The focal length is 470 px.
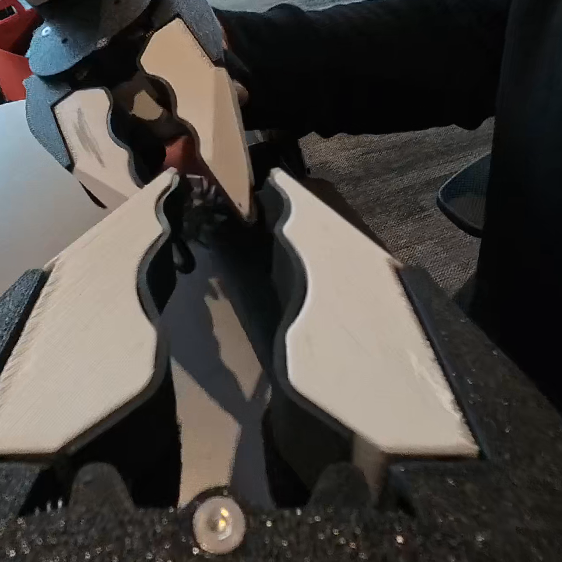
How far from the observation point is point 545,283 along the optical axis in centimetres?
28.4

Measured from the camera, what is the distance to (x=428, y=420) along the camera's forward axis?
0.07 m

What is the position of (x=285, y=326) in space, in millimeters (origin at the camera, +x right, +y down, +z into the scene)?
(0, 7, 86)

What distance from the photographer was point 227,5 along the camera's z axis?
2231mm

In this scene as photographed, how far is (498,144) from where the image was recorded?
317mm

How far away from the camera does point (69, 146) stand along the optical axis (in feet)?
0.58

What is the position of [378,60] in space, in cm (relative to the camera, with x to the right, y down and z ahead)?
(7.3, -17.2, 35.3)

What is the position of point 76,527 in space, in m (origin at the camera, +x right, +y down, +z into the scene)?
(-0.023, 0.026, 0.052)

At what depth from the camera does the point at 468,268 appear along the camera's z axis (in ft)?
4.12

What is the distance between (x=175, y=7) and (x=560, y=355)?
0.27 meters

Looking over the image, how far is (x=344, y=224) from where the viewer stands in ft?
0.36

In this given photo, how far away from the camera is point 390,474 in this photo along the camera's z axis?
6.7 centimetres

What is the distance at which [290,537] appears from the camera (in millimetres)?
54
